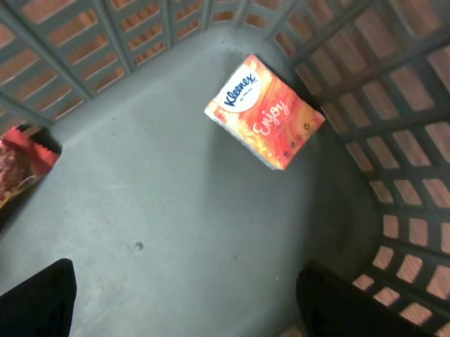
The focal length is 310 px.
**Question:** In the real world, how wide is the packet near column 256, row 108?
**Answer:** Somewhere near 71 mm.

